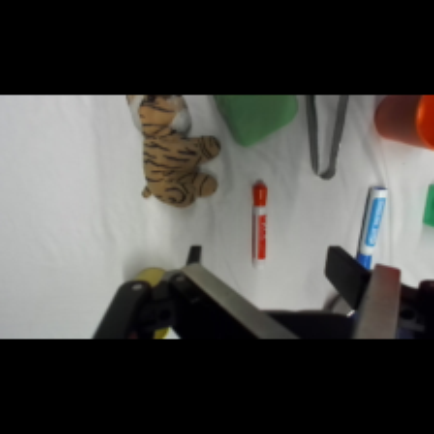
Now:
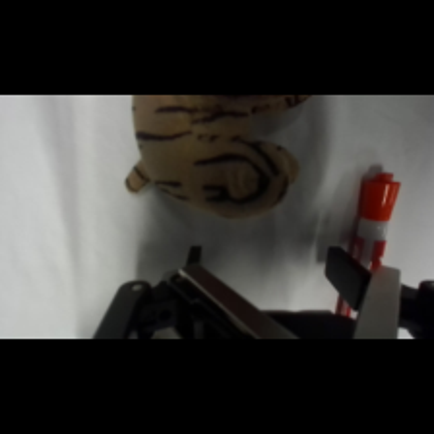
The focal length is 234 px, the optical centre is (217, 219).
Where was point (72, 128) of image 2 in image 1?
[117, 171]
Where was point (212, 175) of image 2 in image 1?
[170, 194]
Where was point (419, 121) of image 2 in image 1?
[274, 158]
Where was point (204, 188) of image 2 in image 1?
[168, 198]
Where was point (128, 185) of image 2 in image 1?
[144, 195]
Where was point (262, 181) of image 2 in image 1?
[184, 196]
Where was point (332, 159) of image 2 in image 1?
[236, 178]
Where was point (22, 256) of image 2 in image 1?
[96, 229]
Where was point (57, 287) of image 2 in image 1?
[112, 244]
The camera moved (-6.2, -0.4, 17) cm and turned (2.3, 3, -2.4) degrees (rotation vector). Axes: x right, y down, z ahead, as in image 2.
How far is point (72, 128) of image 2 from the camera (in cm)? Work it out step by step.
Match in image 1: (117, 171)
Lens distortion: small
With the camera's turn undone = (117, 171) rotated by (-2.3, -3, 2.4) degrees = (105, 175)
Disparity in y = 175 - 128 = 47 px
Pixels from centre = 175 - 219 = -44 px
Depth = (focal length × move down - pixels from centre × move ahead) / disparity = (234 × (-0.4) - (-44) × 17) / 47 = (-93.6 - (-748)) / 47 = 654.4 / 47 = 13.9 cm
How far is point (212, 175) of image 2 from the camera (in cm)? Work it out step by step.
Match in image 1: (170, 194)
Lens distortion: small
With the camera's turn undone = (170, 194) rotated by (-2.3, -3, 2.4) degrees = (158, 201)
Disparity in x = 158 - 212 = -54 px
Pixels from centre = 158 - 217 = -59 px
Depth = (focal length × move right - pixels from centre × move ahead) / disparity = (234 × (-6.2) - (-59) × 17) / (-54) = (-1450.8 - (-1003)) / (-54) = -447.8 / (-54) = 8.3 cm
